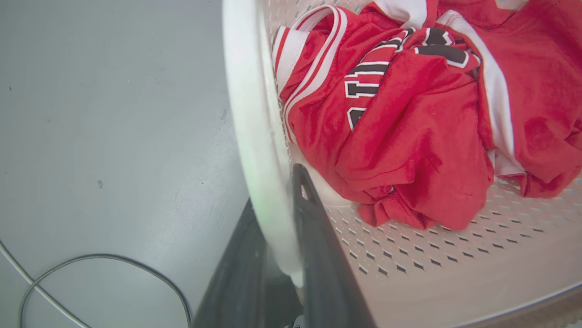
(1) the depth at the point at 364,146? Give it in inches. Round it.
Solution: Depth: 8 in.
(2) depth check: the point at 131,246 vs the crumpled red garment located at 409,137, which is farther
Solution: the point at 131,246
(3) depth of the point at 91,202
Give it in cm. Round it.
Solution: Around 26 cm.
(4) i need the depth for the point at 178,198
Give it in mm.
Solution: It's 270 mm away.
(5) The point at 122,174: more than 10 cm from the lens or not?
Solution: yes
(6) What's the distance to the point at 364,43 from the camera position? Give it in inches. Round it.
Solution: Looks like 9 in.
